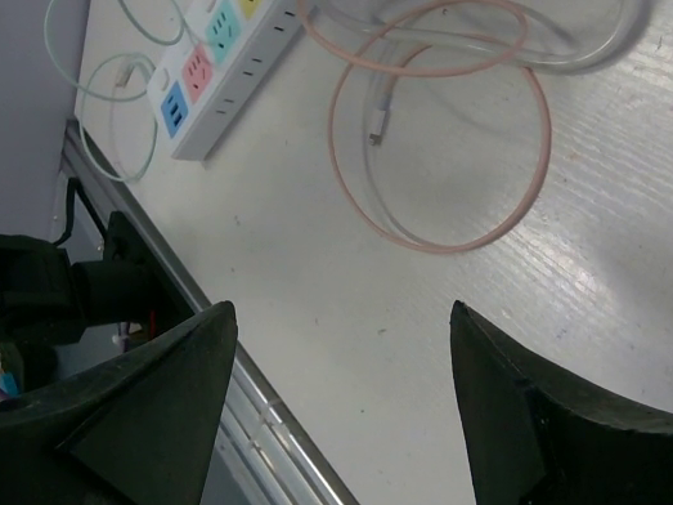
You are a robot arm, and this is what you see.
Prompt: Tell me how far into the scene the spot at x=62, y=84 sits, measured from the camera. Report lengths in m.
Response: 0.641

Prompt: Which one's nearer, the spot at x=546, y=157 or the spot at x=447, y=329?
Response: spot at x=546, y=157

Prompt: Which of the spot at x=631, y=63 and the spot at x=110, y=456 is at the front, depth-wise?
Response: spot at x=110, y=456

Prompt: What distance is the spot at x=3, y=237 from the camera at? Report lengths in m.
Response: 0.416

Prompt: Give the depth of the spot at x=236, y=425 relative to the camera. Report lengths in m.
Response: 0.421

